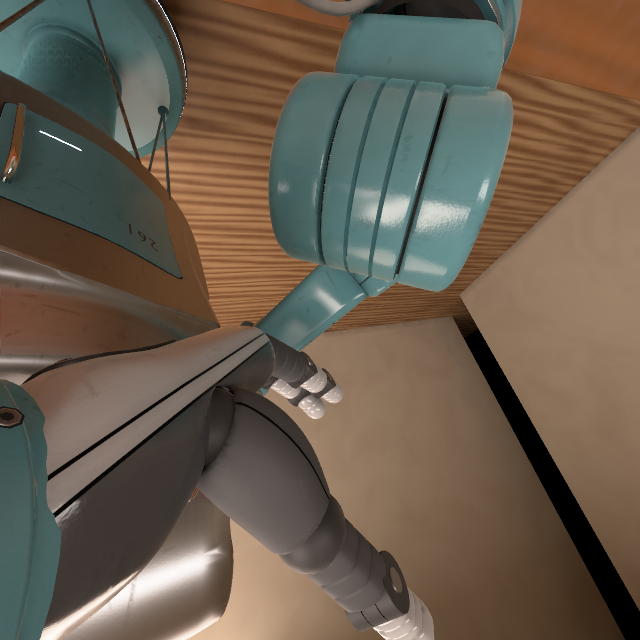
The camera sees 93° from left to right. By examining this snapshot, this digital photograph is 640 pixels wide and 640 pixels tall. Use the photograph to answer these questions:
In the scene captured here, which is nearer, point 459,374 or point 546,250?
point 546,250

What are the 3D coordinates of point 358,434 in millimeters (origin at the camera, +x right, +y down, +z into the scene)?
(317, 943, 2501)

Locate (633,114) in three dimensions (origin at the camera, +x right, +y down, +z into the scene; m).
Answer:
(1.642, -1.076, 1.591)

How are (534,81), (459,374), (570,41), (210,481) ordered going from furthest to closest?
1. (459,374)
2. (534,81)
3. (570,41)
4. (210,481)

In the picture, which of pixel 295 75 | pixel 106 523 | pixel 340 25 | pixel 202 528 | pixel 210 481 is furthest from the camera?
pixel 295 75

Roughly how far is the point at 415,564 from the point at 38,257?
8.952ft

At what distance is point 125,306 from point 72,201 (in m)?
0.135

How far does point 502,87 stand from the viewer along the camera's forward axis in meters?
1.278

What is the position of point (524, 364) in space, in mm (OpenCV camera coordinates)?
(1643, 358, 2440)

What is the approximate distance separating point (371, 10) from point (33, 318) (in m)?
0.292

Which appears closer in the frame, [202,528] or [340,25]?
[202,528]

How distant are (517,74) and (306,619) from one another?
9.916 ft

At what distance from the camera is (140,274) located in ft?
1.117

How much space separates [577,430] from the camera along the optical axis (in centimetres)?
212.6

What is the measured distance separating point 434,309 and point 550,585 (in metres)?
2.332

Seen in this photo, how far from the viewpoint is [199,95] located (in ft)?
3.362

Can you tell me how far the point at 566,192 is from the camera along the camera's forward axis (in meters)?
2.019

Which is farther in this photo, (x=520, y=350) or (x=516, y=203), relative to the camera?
(x=520, y=350)

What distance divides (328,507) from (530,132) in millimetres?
2030

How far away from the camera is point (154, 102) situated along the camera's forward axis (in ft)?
2.575

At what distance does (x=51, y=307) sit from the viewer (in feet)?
0.815

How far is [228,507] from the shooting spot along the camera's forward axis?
79 millimetres

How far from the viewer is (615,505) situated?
196.2 cm
